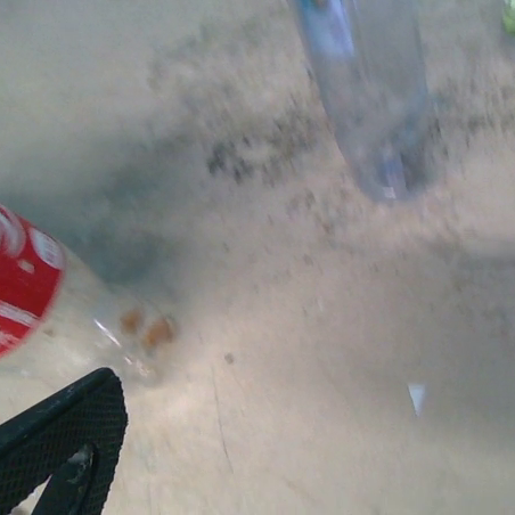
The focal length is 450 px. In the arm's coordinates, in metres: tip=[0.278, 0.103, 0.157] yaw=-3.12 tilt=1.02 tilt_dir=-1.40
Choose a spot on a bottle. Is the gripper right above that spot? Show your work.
Bottle: at (354, 14)
Spot straight below the gripper: (398, 451)
Error right in the picture ≈ 0.010 m, ignoring height (the point only appears left of the landing spot because of the viewpoint)
Error up in the picture ≈ 0.149 m
Picture right, in the arm's axes = (cos(yaw), sin(yaw)) = (cos(-3.12), sin(-3.12)) = (-1.000, -0.022)
Picture up, in the arm's axes = (-sin(yaw), cos(yaw)) = (0.022, -1.000)
Move = error right * picture right + error up * picture up = 0.010 * (-1.000, -0.022) + 0.149 * (0.022, -1.000) = (-0.007, -0.149) m
Goal = tip + move = (0.278, 0.103) + (-0.007, -0.149) = (0.271, -0.046) m
Length of the move = sqrt((-0.007)^2 + (-0.149)^2) = 0.149 m
Lined up (within 0.02 m)? 0.149 >= 0.02, so no
